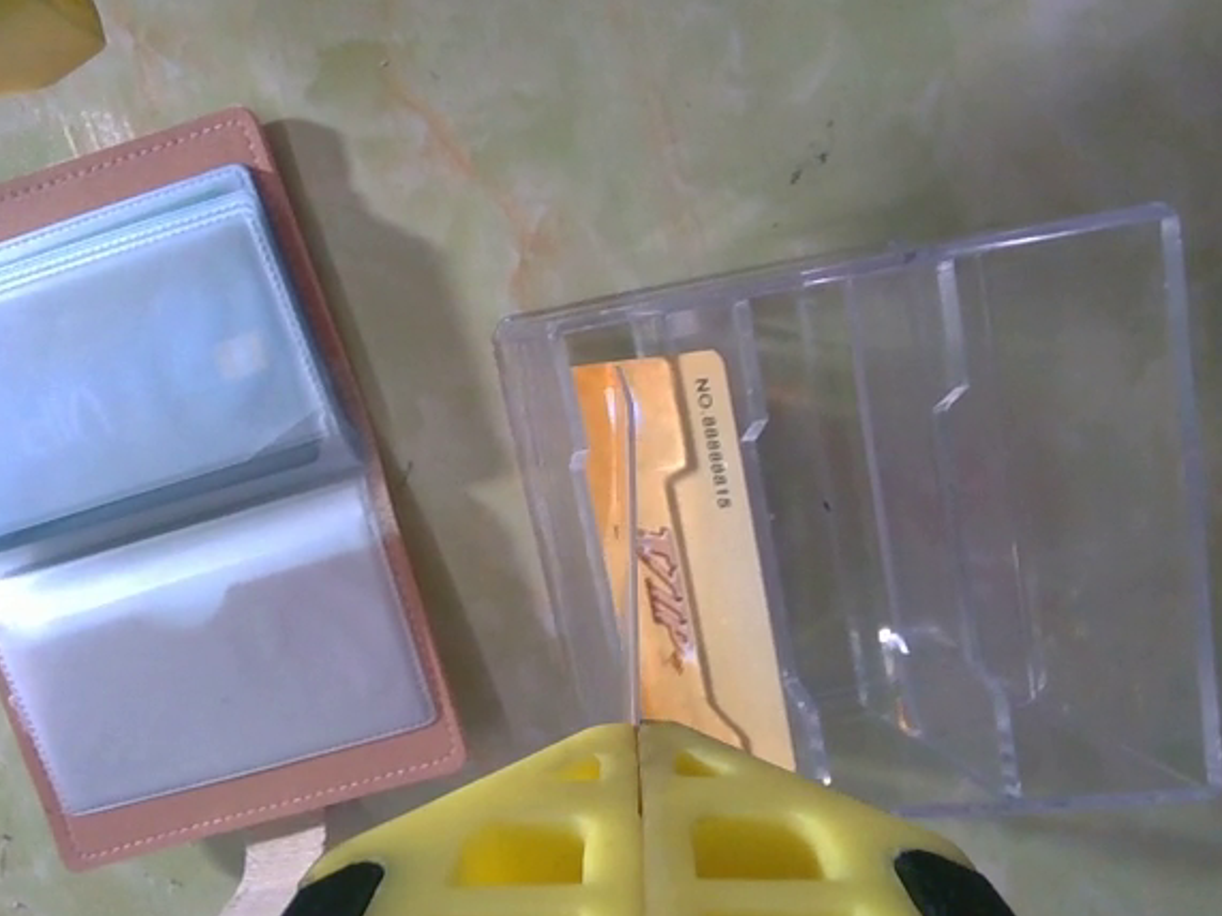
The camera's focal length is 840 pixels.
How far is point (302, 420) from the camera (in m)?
0.183
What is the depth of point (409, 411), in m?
0.197
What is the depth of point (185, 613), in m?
0.193
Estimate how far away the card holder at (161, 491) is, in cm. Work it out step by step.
Physical size ≈ 15.8 cm
Opposite edges: (62, 168), (253, 821)
Apparent size = √((253 - 62)² + (821 - 168)²) = 680 px
Distance = focal length × physical size / apparent size = 840 × 15.8 / 680 = 19.5 cm
